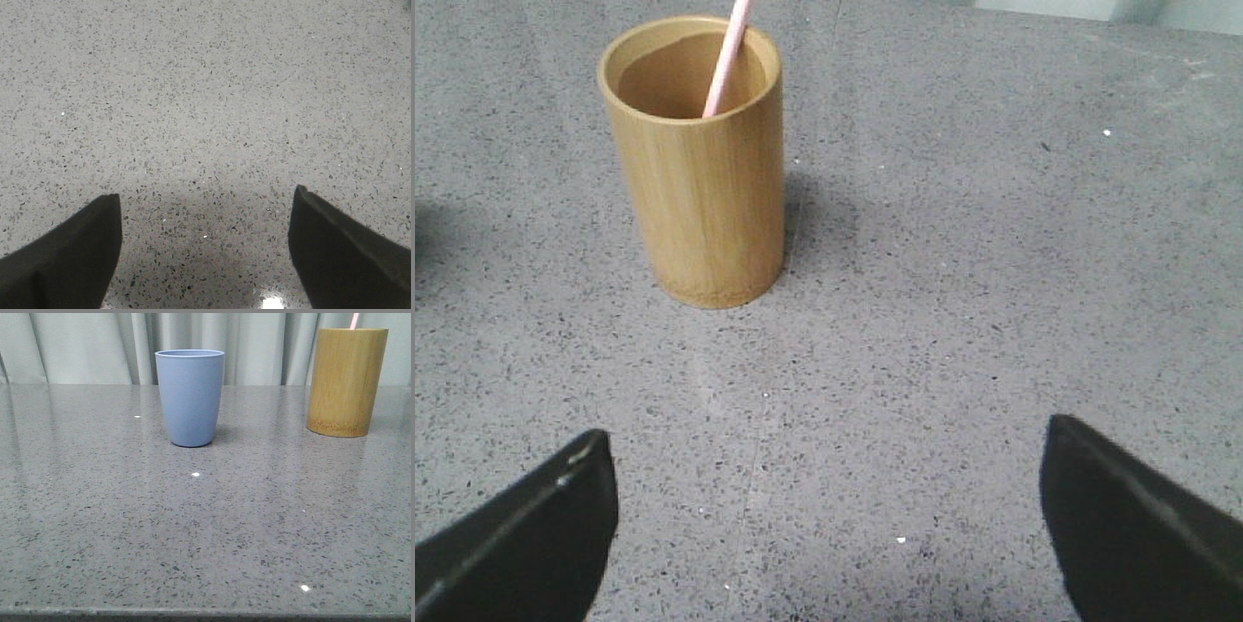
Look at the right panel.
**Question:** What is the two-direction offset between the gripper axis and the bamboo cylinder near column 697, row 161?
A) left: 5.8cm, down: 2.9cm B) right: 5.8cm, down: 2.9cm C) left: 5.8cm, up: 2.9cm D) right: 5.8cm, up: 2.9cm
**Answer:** C

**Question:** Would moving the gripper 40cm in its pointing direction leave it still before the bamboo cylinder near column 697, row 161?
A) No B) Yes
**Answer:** A

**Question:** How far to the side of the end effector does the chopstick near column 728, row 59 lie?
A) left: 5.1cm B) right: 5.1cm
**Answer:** A

